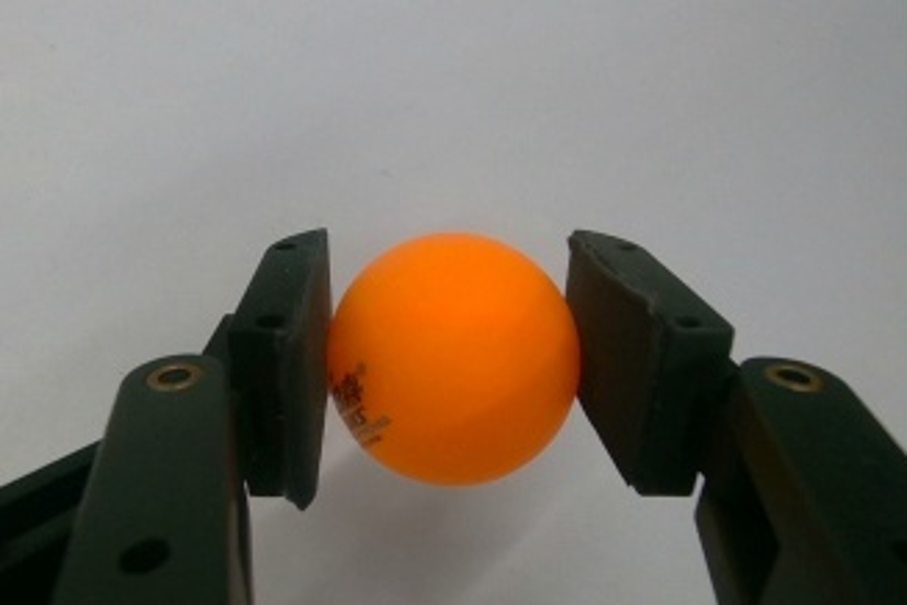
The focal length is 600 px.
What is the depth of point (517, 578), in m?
0.135
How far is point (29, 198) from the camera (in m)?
0.161
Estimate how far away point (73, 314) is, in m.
0.148
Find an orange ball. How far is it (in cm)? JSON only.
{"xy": [453, 334], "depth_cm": 8.6}
